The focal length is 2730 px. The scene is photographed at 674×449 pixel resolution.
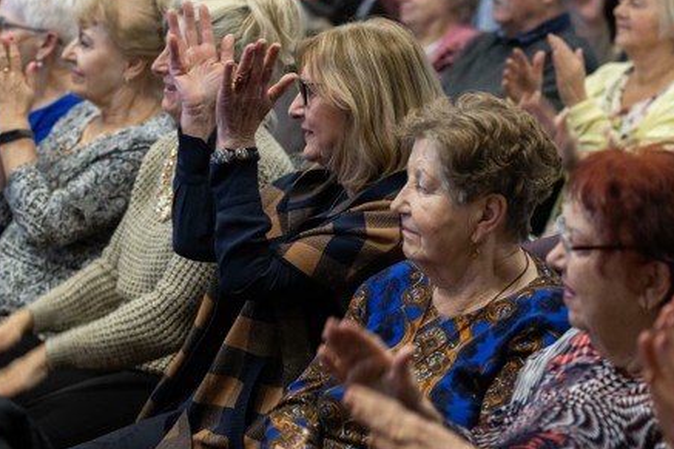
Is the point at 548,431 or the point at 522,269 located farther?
the point at 522,269

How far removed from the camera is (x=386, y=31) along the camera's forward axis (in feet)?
18.1

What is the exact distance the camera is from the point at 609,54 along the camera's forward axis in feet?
36.3

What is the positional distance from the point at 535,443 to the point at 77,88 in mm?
3287

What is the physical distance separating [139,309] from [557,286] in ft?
4.91

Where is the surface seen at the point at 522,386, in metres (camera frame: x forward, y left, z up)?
(4.47, -0.30, -0.27)

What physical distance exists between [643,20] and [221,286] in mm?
3626

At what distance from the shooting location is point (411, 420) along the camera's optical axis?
12.2 ft

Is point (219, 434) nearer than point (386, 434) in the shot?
No

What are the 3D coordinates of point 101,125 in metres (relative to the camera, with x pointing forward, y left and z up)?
(7.15, 0.62, 0.26)

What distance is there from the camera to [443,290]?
4888mm

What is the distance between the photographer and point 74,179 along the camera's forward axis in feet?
22.1

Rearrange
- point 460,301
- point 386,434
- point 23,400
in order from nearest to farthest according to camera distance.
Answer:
point 386,434 < point 460,301 < point 23,400

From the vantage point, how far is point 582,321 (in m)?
4.00

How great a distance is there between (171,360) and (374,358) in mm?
2266

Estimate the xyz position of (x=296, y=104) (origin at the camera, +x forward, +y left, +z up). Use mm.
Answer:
(5677, 83, 250)

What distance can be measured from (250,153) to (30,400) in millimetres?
1179

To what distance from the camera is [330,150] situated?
5.49 meters

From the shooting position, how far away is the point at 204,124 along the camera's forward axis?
562 centimetres

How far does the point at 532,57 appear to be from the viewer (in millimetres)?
8742

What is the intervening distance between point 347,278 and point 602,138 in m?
2.77

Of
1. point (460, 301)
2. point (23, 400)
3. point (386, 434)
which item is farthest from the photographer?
point (23, 400)
